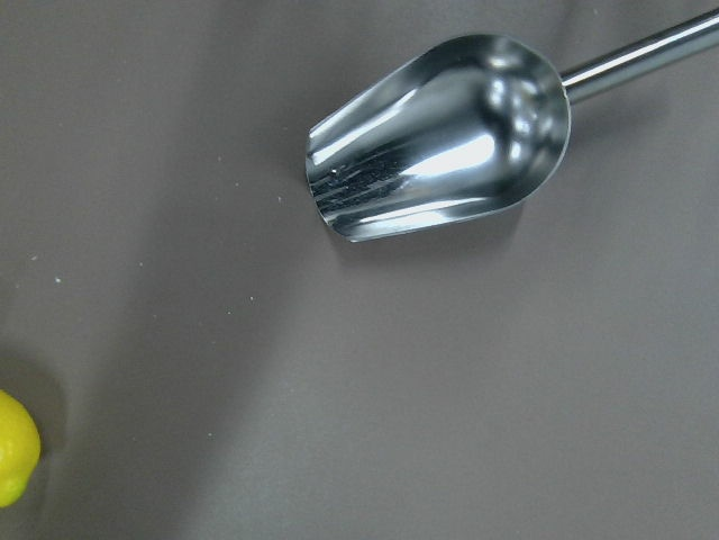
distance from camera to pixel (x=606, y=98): 31.7 cm
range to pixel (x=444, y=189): 29.5 cm
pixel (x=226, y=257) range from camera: 31.5 cm
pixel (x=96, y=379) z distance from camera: 31.4 cm
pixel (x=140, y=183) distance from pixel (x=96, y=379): 12.2 cm
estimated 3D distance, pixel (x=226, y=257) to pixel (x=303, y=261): 4.7 cm
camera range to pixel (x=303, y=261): 31.5 cm
